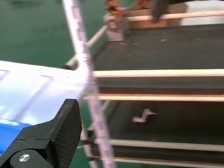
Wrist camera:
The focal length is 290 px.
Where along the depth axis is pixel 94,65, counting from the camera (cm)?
134.7 centimetres
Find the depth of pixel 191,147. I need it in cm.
130.0 centimetres
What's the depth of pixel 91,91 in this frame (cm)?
69.2 centimetres
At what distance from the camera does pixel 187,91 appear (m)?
1.104 metres
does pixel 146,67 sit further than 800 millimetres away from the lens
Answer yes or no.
Yes
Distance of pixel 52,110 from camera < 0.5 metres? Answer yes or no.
No
